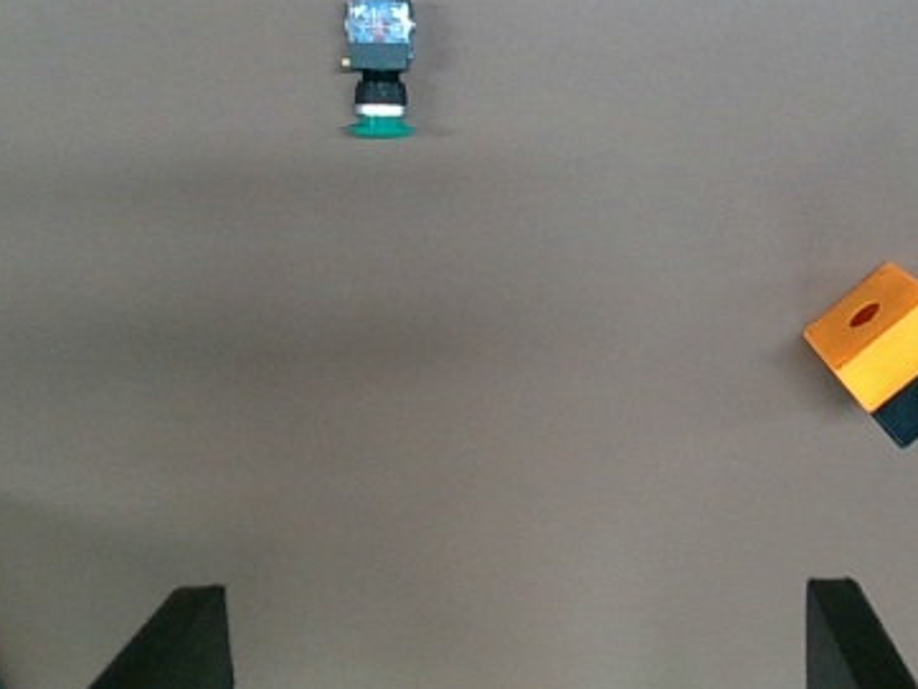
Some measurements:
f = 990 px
How far must you still advance to be level with the green-capped switch at (376,69)? Use metres. Reply in plain English.
Answer: Along where the gripper points, the separation between its tips and the green-capped switch at (376,69) is 0.40 m.
The green-capped switch at (376,69) — how much sideways and how much up or down to line up? Use metres. Reply in plain English.
Answer: Aligning the claw with the green-capped switch at (376,69) in the gripper's own frame takes 0.10 m left and 0.11 m up.
How far is the orange block at (896,348) from where the picture was taken? Use metres. Reply in plain English.
Answer: The scene depth at the orange block at (896,348) is 0.55 m.
How far must the arm move sideways so the gripper is aligned with the orange block at (896,348)? Use metres. Reply in plain English.
Answer: The left/right displacement of the orange block at (896,348) relative to the tool tip is 0.19 m right.
